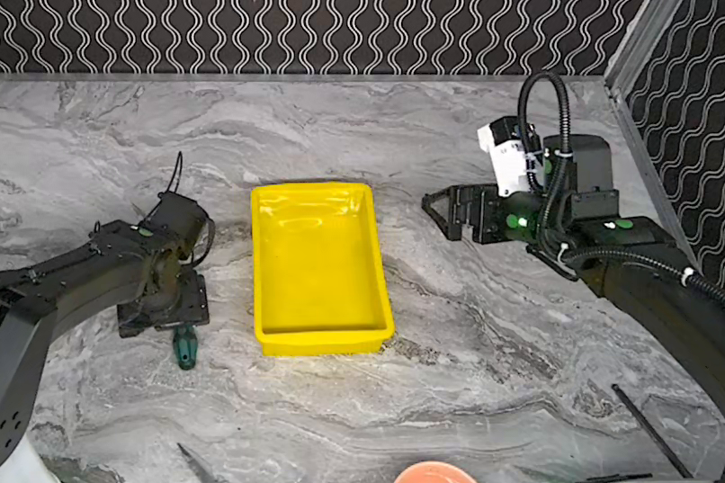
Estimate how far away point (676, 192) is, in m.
1.10
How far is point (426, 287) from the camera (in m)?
0.97
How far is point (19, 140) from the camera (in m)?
1.14
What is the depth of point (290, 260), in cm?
99.9
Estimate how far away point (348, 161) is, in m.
1.12
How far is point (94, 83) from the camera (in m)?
1.23
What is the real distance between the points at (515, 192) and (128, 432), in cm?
55.9
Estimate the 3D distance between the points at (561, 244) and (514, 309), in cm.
33.2
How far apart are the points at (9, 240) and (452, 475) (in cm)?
69.1
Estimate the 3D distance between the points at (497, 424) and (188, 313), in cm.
41.6
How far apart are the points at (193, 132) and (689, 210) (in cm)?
81.1
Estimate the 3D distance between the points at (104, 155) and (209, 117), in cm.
18.9
